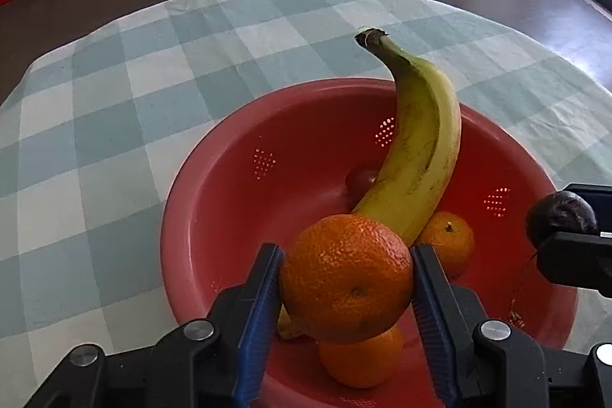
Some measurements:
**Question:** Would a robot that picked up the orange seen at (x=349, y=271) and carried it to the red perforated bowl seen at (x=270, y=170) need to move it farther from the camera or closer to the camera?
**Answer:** Farther

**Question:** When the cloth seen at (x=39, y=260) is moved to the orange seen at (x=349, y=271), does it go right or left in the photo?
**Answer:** Right

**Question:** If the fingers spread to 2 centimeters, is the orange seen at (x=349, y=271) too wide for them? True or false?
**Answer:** True

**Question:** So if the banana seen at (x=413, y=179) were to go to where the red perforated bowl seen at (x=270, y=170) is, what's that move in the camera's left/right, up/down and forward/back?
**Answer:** 7.5 centimeters left, 0.3 centimeters up, 2.9 centimeters forward

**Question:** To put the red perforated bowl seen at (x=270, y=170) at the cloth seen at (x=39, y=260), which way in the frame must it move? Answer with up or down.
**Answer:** Down

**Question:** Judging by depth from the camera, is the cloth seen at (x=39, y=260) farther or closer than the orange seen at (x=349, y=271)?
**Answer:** Farther

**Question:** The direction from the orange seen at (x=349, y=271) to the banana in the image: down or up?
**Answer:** Up

